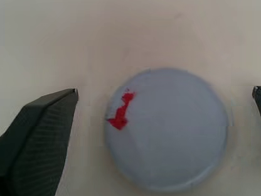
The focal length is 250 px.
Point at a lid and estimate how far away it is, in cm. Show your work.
Location: (167, 127)
Edges: (104, 129), (227, 129)
Size in the image = 227 - 104 = 123 px
Physical size: about 4.7 cm
Depth = focal length * physical size / size in the image = 250 * 4.7 / 123 = 9.6 cm
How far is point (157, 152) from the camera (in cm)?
9.0
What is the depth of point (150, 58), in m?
0.119
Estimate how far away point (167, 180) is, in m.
0.088
